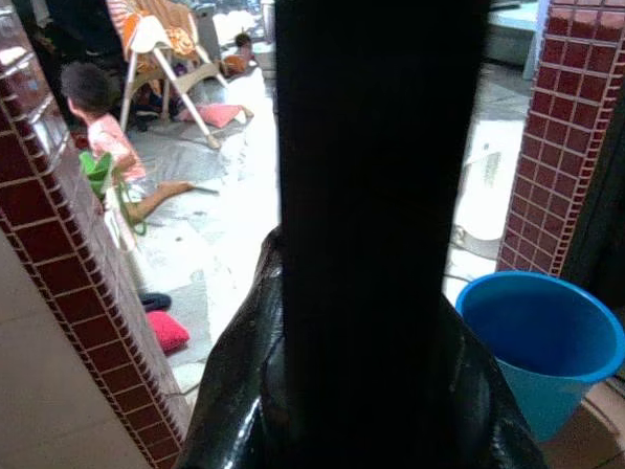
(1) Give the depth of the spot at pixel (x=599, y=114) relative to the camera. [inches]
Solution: 31.4 in
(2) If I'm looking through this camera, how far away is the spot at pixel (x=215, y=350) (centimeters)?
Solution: 7.3 cm
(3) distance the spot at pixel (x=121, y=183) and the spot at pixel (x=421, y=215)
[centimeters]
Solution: 123.8 cm
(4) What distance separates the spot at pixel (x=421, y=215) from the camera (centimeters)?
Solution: 5.8 cm
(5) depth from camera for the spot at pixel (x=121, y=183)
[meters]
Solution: 1.164 m
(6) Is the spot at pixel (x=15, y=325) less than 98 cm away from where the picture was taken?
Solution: yes
